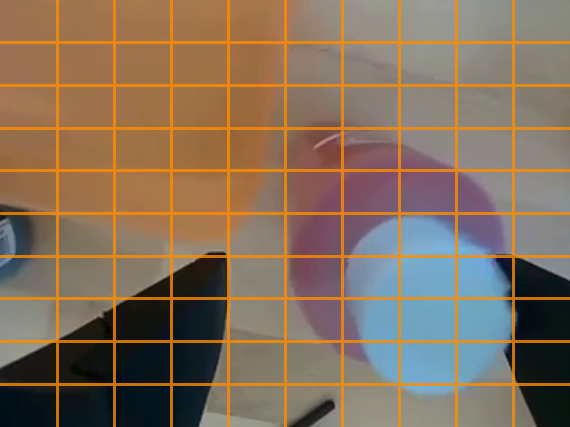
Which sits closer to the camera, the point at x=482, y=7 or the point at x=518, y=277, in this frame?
The point at x=518, y=277.
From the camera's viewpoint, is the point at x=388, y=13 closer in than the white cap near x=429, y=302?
Nope.
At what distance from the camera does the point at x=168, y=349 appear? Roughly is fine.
76 mm.
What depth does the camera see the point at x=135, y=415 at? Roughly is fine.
67 mm.
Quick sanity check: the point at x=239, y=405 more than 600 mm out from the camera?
Nope.
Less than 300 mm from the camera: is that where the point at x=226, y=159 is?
Yep.
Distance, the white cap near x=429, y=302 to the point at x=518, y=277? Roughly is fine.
20 mm.
